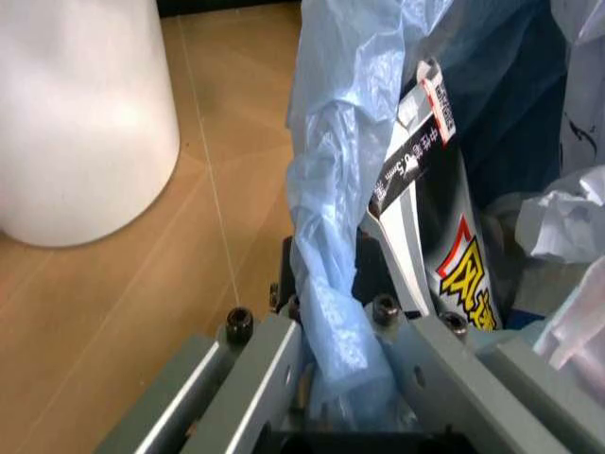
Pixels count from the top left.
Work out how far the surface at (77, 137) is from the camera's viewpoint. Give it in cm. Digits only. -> 40.7
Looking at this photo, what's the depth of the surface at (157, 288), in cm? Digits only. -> 51.2
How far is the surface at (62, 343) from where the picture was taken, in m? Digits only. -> 0.459
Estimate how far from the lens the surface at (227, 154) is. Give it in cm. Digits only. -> 65.3
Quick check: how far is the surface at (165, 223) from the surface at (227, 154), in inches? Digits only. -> 6.6
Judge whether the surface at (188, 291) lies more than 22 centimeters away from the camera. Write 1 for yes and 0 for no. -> 1
